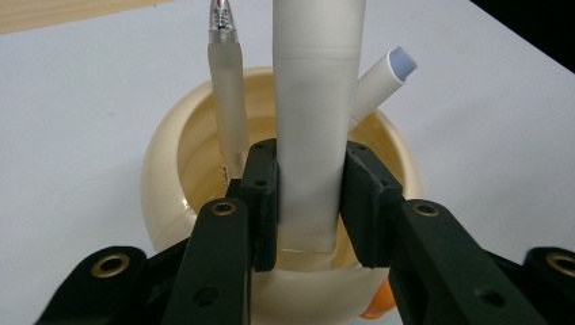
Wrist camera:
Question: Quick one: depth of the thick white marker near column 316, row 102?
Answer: Around 7.2 centimetres

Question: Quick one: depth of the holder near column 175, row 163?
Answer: Around 8.9 centimetres

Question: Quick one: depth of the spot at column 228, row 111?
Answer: Around 10.5 centimetres

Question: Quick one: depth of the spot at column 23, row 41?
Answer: Around 22.5 centimetres

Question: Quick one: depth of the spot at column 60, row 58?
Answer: Around 22.3 centimetres

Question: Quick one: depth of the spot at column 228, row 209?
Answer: Around 7.3 centimetres

